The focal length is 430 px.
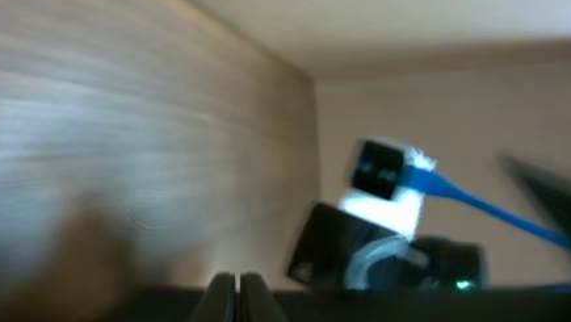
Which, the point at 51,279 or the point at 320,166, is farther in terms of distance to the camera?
the point at 320,166

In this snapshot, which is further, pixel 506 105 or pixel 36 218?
pixel 506 105

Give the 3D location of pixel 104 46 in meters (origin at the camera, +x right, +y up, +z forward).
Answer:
(-0.115, 0.072, 0.256)

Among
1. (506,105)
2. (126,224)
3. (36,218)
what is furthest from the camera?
(506,105)

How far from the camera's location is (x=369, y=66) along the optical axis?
0.844 metres

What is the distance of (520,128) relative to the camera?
887 mm

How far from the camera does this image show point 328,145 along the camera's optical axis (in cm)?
97.6

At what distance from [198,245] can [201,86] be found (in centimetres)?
14.7

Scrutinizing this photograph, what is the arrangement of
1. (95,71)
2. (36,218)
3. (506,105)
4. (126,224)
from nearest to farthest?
(36,218)
(95,71)
(126,224)
(506,105)

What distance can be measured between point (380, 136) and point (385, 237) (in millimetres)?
669

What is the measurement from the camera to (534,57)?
86.5cm

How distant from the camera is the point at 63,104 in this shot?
0.221 metres

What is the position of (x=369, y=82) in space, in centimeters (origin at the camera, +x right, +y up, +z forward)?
(18.2, 17.5, 95.7)

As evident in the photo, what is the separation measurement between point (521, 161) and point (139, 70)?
0.823 m

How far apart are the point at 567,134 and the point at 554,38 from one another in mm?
228

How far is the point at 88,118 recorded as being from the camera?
240mm

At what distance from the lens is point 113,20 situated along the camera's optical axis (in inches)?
10.48

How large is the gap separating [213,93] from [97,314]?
9.52 inches

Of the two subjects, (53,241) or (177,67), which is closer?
(53,241)

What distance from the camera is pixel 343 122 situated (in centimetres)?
97.1

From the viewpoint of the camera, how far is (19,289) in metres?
0.191

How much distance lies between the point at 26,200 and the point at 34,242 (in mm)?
22

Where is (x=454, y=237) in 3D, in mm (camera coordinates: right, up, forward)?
(330, -149, 886)
